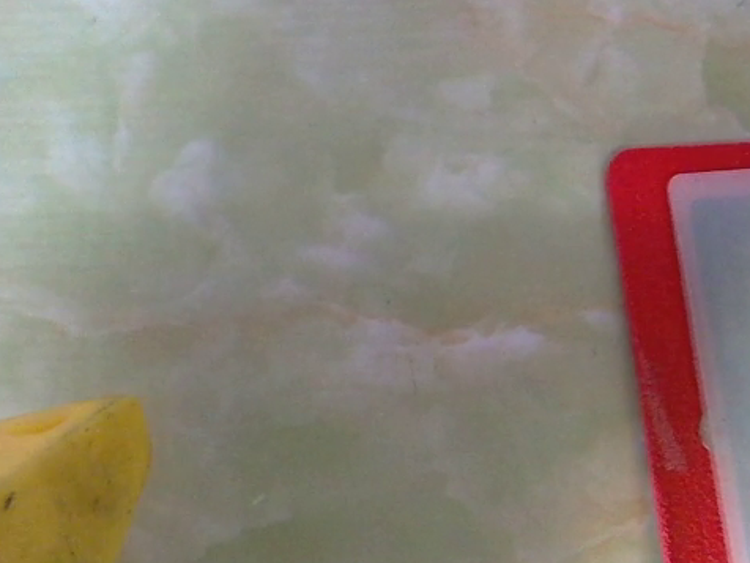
**Question:** Lining up with the red cover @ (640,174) — what's the left/right and up/down move for the gripper? Roughly is fine. Spell it out.
**Answer:** thirty-seven millimetres right and seventeen millimetres up

